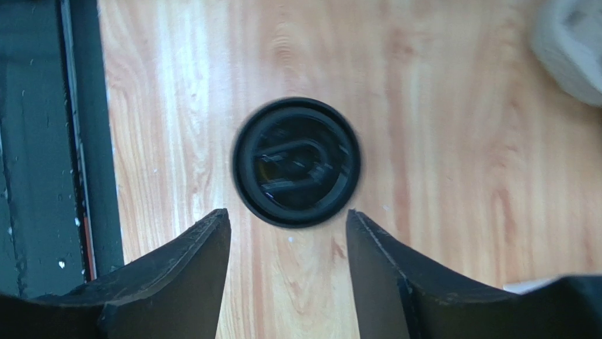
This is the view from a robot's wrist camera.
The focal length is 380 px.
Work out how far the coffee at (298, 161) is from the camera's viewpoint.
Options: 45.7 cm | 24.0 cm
24.0 cm
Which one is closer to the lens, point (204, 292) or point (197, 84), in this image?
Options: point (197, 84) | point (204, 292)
point (204, 292)
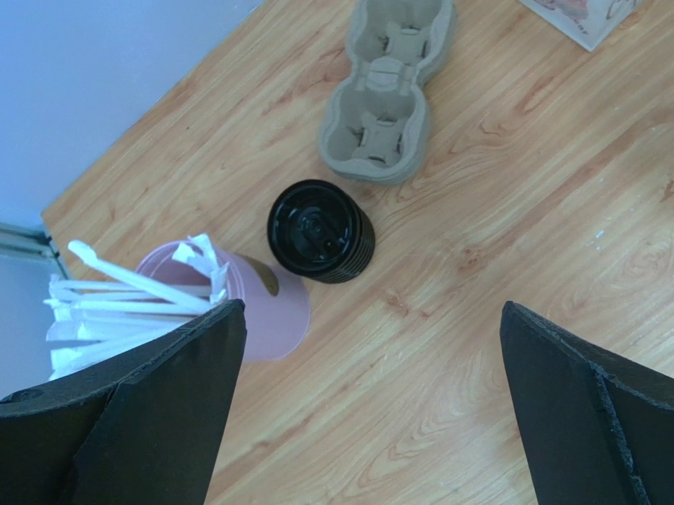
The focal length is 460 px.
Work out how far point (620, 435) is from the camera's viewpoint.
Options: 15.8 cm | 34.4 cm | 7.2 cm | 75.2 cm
7.2 cm
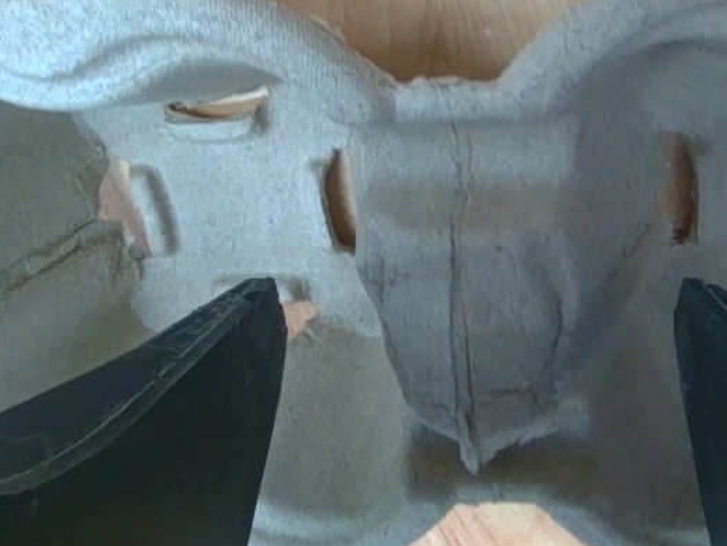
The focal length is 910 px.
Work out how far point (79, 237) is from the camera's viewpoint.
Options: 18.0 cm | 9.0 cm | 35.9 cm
18.0 cm
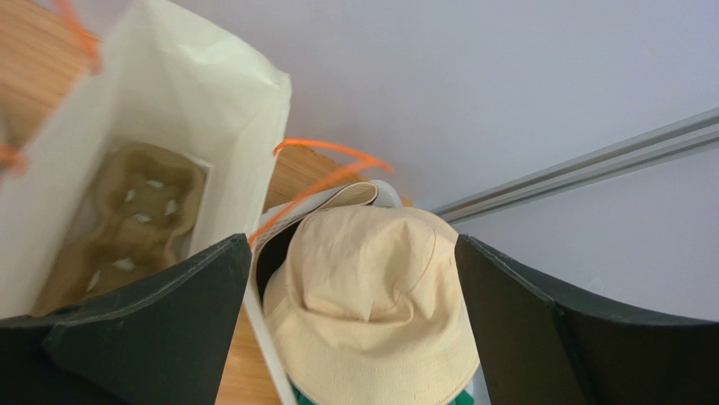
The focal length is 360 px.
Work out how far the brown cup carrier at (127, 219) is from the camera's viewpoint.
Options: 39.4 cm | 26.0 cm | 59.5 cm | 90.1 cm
39.4 cm
